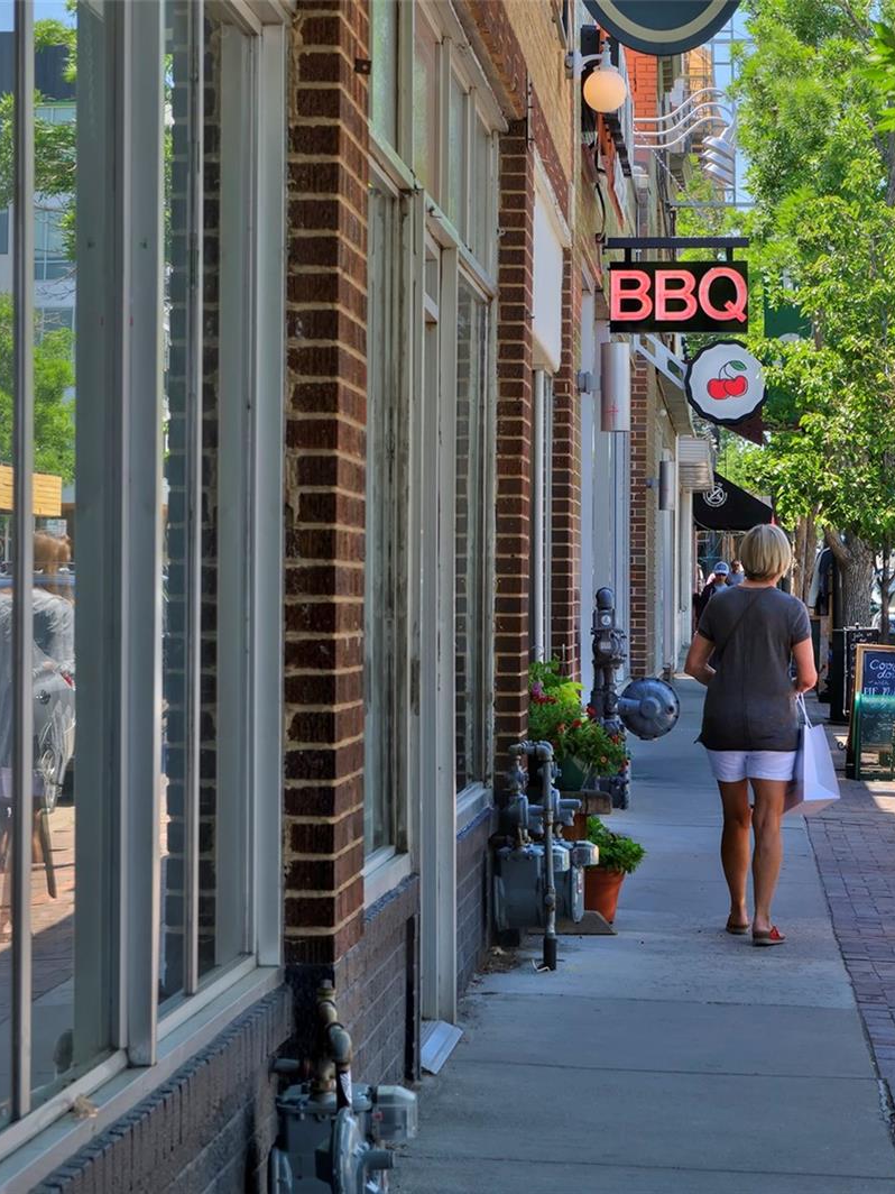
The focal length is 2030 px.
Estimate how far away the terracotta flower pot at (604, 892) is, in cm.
946.9
